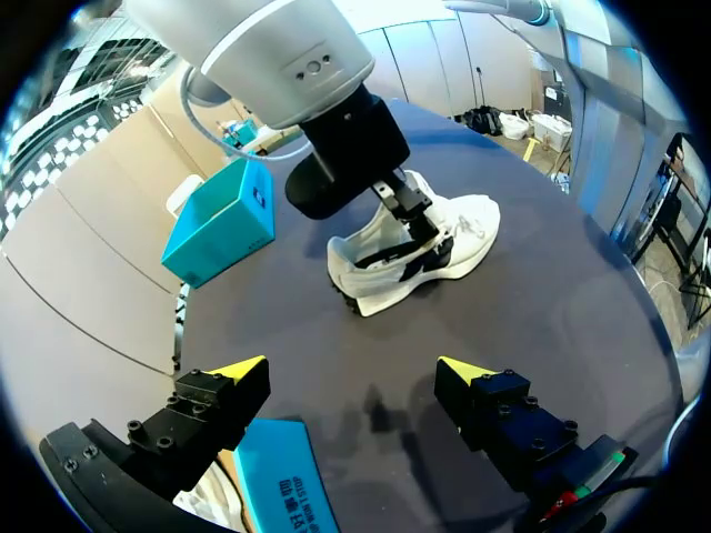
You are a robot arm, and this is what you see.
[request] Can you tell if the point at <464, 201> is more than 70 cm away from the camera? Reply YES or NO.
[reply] NO.
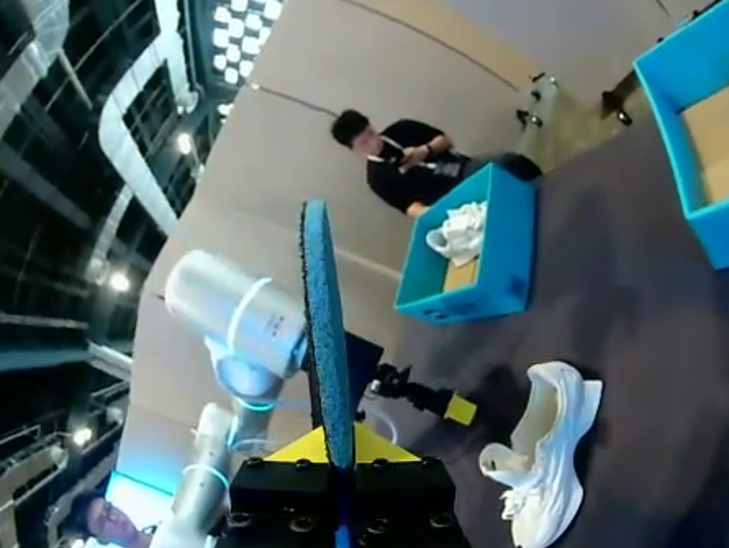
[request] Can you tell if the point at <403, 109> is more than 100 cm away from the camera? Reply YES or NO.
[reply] YES.
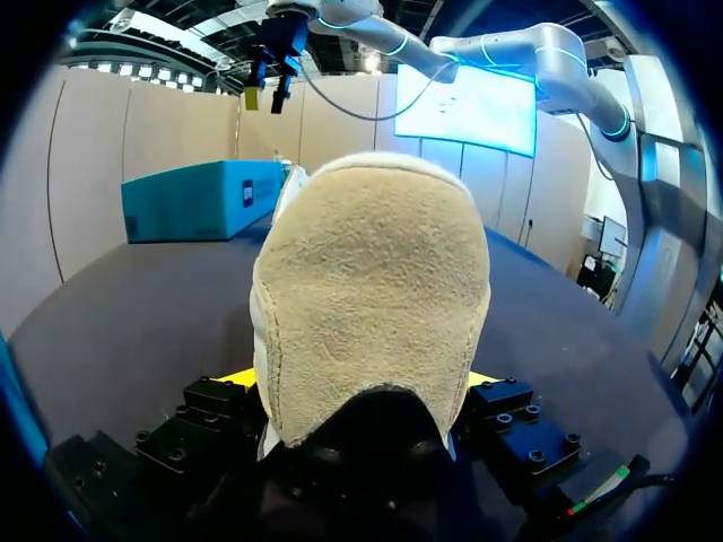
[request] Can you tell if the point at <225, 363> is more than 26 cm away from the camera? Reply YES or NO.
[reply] NO.
